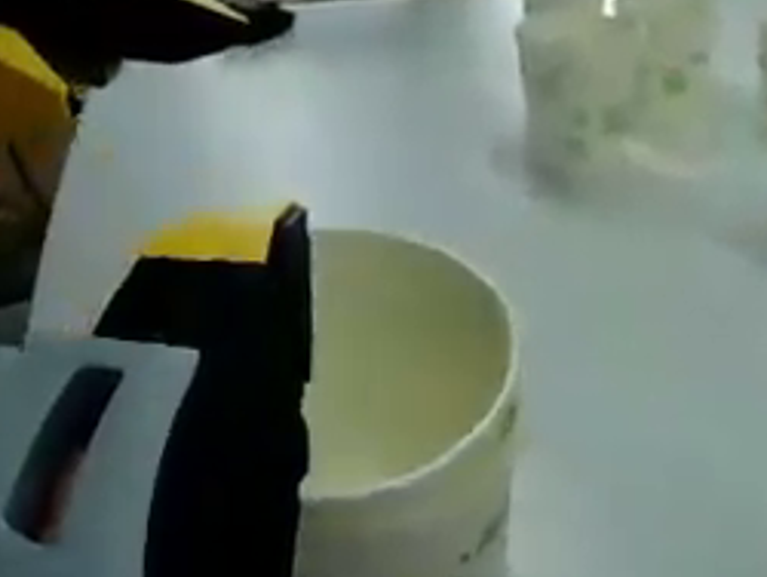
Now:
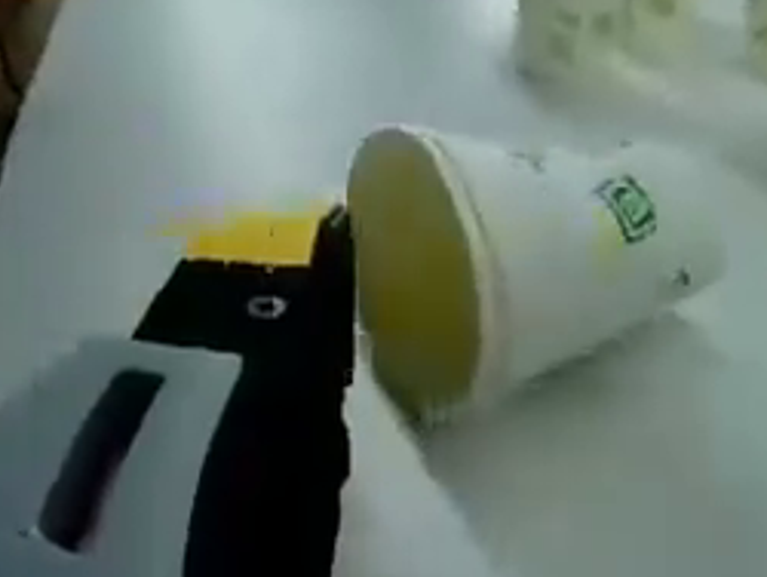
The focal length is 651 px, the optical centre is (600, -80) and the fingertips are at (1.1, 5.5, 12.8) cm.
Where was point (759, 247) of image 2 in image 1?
out of view
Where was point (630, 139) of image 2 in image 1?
[647, 236]
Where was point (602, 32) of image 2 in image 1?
[613, 125]
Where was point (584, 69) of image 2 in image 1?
[598, 160]
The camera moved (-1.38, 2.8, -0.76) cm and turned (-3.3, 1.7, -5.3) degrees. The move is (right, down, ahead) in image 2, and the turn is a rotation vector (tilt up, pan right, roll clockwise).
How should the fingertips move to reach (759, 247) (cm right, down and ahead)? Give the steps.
Match in image 1: out of view, so can't triangulate
Depth by eye: about 21.6 cm
Right of the camera: about 5.9 cm
Down from the camera: about 12.2 cm
From the fingertips = (right, down, depth) - fingertips = (5.9, 12.2, 21.6) - (1.1, 5.5, 12.8) = (4.8, 6.7, 8.8) cm
If I closed now, would that point be between the fingertips? no
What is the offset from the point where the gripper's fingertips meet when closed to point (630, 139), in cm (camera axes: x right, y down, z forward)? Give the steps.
Match in image 1: (647, 236)
Lens distortion: too large to triangulate
Depth by eye: about 29.8 cm
Right of the camera: about 1.4 cm
Down from the camera: about 10.5 cm
From the fingertips = (right, down, depth) - fingertips = (1.4, 10.5, 29.8) - (1.1, 5.5, 12.8) = (0.3, 5.0, 17.0) cm
If I closed now, would that point be between the fingertips? no
